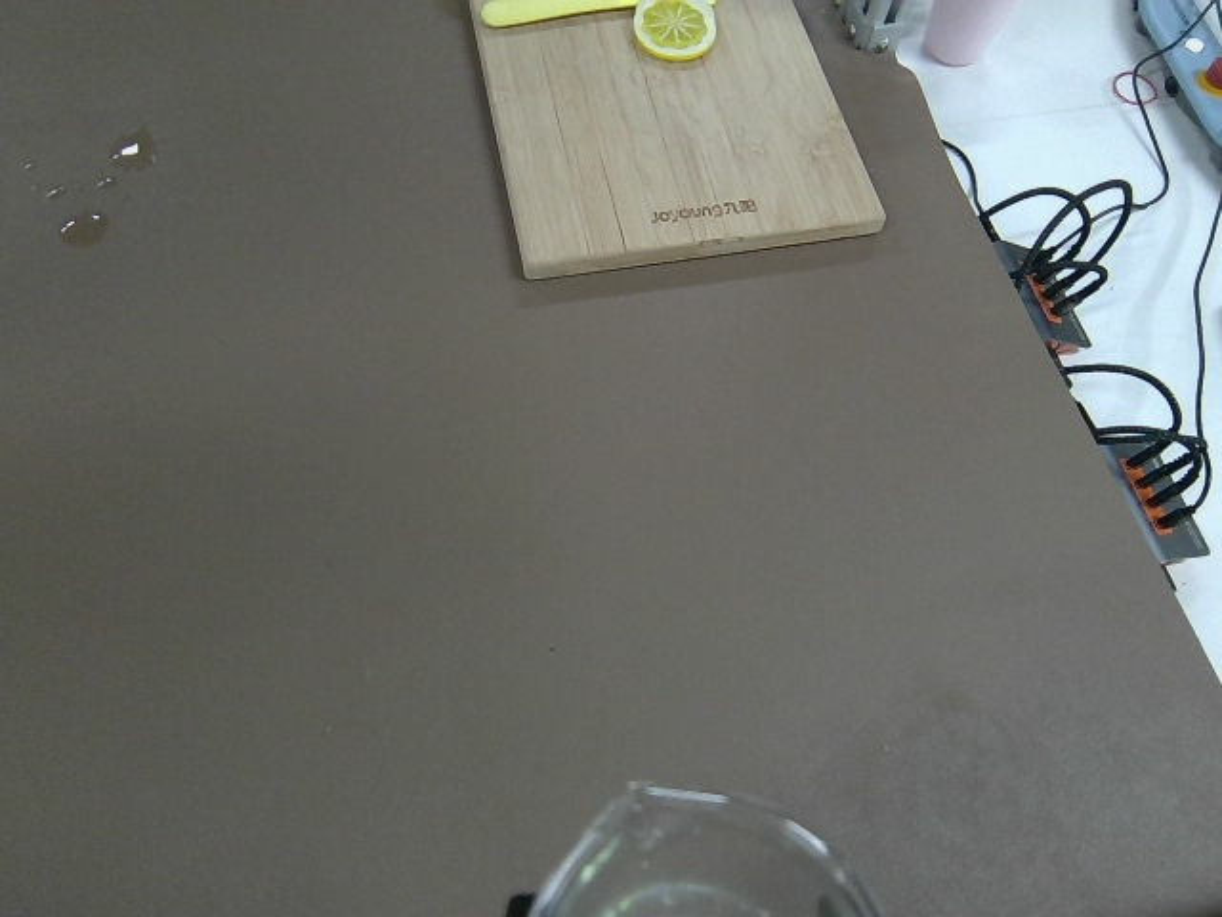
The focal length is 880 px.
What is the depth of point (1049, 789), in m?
0.440
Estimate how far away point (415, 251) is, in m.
0.562
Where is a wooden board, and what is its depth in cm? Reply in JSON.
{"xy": [638, 161], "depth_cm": 58.3}
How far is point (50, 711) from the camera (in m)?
0.427
